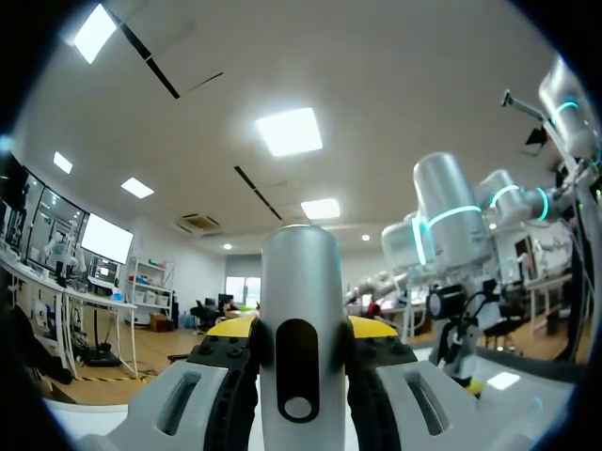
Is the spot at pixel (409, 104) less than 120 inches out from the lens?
yep

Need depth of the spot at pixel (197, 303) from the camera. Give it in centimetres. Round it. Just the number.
468

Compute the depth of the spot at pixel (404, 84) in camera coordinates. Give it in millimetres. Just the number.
1299

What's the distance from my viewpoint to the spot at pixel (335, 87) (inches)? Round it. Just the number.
57

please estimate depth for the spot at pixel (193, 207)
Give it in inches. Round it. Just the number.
136

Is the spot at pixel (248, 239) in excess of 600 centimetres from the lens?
nope

